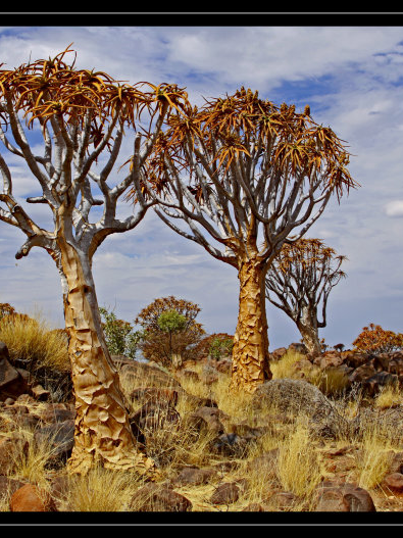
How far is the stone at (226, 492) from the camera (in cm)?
600.0
